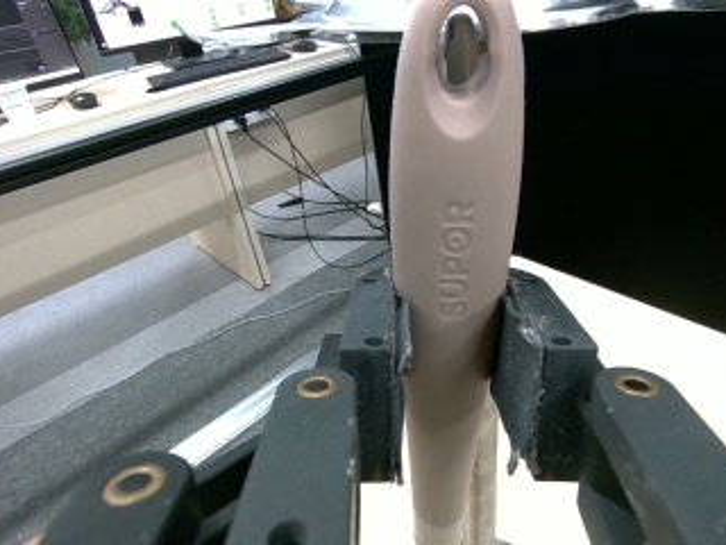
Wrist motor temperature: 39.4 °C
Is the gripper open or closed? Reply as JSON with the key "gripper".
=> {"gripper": "closed"}
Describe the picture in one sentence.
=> A black gripper holds a pinkish-beige utensil handle upright, with an office desk, a keyboard and loose cables in the background.
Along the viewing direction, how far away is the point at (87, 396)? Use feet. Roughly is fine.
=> approx. 5 feet
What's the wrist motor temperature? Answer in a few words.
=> 39.4 °C
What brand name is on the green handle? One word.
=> SUPOR (the handle is pinkish-beige, not green)
